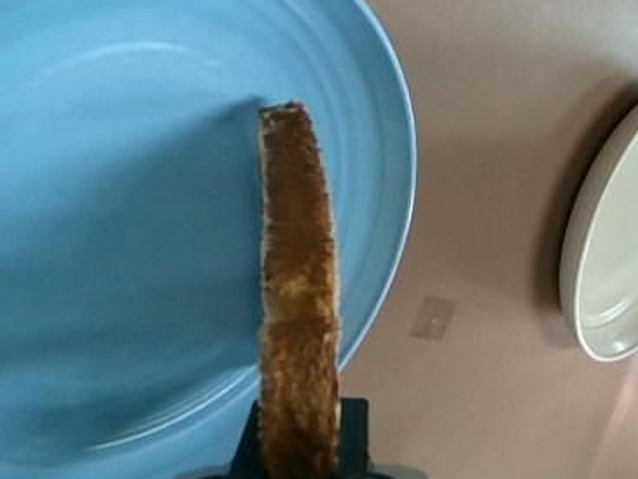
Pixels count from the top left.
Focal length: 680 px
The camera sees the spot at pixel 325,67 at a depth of 23.5 cm.
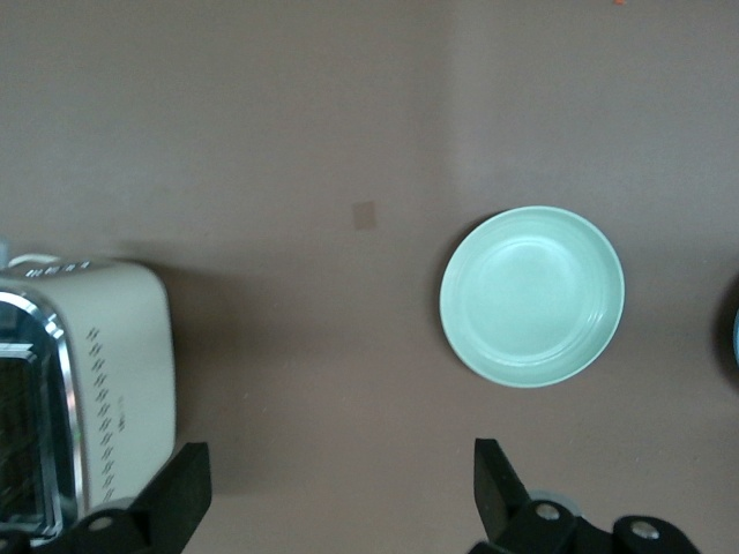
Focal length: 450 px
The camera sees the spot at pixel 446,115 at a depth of 47.4 cm.
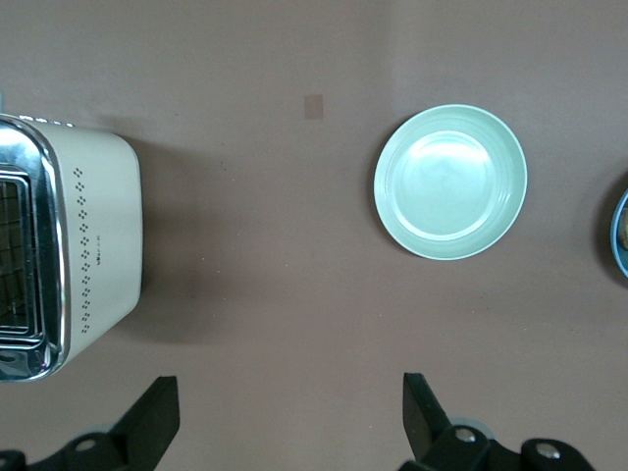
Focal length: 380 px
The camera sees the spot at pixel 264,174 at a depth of 50.2 cm.
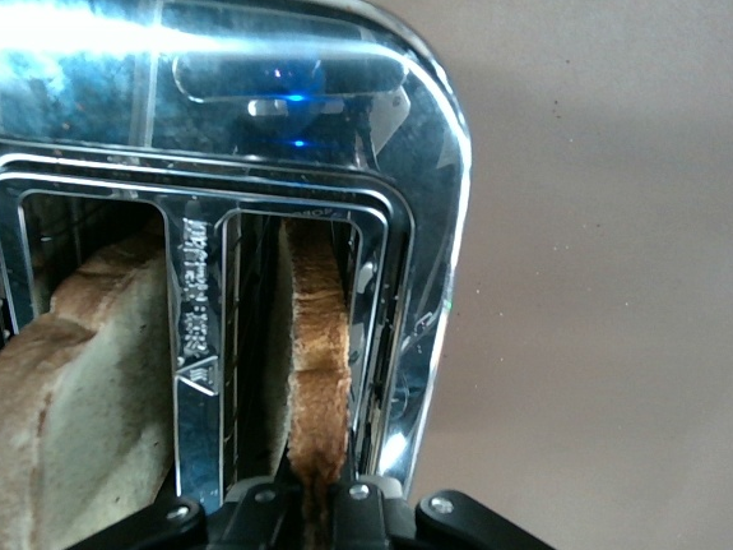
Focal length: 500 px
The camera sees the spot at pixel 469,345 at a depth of 37.1 cm.
